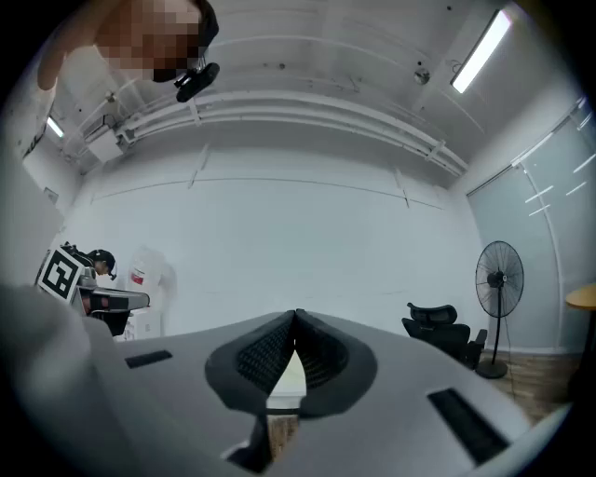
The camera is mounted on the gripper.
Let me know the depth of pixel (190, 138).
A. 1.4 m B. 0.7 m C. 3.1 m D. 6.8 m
A
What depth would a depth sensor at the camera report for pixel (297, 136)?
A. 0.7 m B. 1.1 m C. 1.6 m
C
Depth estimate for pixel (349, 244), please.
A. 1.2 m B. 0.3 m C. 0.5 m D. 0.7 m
A
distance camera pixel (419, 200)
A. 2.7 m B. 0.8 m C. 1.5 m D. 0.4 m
C
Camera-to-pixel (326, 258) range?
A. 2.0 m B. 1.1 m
B
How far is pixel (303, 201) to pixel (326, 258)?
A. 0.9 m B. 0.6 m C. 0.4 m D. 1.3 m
B
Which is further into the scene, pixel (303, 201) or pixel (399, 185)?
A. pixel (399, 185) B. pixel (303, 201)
A
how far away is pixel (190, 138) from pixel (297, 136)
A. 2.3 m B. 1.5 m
B
